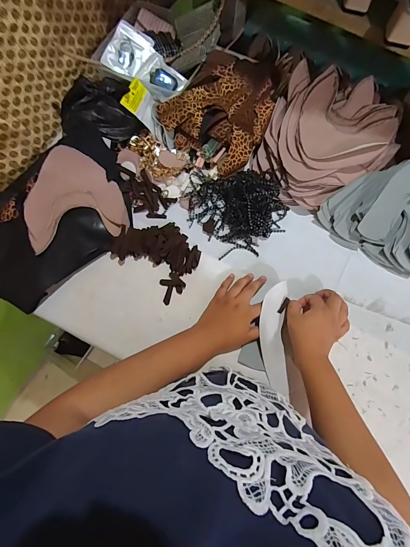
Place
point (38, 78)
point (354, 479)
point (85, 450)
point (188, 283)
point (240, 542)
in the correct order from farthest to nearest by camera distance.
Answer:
point (38, 78) → point (188, 283) → point (354, 479) → point (85, 450) → point (240, 542)

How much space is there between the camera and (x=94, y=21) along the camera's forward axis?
24.32 inches

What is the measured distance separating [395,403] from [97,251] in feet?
1.784

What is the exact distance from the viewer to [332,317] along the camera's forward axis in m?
0.445

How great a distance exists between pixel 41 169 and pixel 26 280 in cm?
20.6

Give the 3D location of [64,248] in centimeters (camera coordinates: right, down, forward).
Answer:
(-23.9, -4.2, 49.6)

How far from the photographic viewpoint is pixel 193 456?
17.8 centimetres

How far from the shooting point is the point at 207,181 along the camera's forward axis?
558mm

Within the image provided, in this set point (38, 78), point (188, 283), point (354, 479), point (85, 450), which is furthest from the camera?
point (38, 78)

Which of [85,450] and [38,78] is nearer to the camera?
[85,450]

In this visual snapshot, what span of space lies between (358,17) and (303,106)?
0.183m

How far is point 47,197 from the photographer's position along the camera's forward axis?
51.7 centimetres

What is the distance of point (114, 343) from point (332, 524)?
14.69 inches

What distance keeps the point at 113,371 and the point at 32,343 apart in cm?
80.7

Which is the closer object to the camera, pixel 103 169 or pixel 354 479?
pixel 354 479

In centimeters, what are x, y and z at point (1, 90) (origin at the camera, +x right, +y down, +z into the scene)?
(-37.3, -33.4, 53.3)

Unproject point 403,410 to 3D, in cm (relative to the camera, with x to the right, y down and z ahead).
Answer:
(30.7, 21.3, 45.2)

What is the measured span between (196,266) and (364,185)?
1.102 ft

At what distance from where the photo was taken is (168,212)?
21.33 inches

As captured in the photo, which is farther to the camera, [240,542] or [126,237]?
[126,237]

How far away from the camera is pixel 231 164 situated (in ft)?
1.780

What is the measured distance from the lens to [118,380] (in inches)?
13.76

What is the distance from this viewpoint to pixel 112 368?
14.17 inches
